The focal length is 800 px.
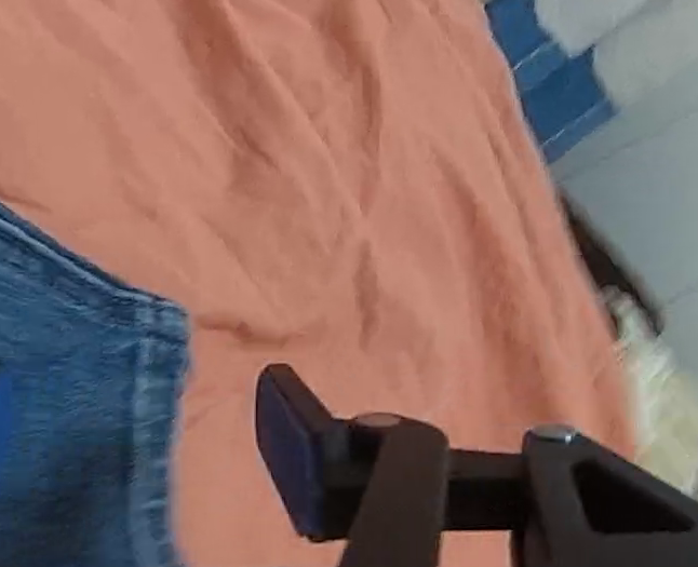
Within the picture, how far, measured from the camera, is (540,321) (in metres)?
0.386

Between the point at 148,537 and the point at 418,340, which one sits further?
the point at 418,340

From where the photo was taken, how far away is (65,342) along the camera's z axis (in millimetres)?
174

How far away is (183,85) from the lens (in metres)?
0.251

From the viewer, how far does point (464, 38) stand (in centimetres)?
53.4

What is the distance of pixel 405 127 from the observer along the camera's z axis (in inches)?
13.74

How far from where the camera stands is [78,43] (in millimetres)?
217

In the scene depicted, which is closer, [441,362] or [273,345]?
[273,345]

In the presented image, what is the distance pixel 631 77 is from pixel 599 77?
76mm

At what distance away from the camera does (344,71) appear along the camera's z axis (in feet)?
1.061

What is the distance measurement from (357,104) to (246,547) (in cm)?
18.2

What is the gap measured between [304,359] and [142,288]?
0.065 m

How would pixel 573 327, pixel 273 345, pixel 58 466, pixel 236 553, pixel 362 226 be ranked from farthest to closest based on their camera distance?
1. pixel 573 327
2. pixel 362 226
3. pixel 273 345
4. pixel 236 553
5. pixel 58 466

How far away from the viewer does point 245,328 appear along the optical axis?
0.765 feet

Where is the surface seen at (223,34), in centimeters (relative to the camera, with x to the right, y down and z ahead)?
(-4.2, -8.7, 27.0)

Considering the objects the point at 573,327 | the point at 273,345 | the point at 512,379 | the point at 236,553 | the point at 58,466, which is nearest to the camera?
the point at 58,466

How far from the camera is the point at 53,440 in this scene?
0.165 metres

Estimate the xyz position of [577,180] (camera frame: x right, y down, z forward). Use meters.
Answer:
(0.591, -0.243, 1.991)

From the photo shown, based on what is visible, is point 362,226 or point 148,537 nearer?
point 148,537

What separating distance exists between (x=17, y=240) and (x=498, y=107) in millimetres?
423

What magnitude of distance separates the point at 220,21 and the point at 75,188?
103mm

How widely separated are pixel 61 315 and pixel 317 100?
0.158m

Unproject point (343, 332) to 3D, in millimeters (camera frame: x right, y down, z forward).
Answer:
(-2, 16, 269)
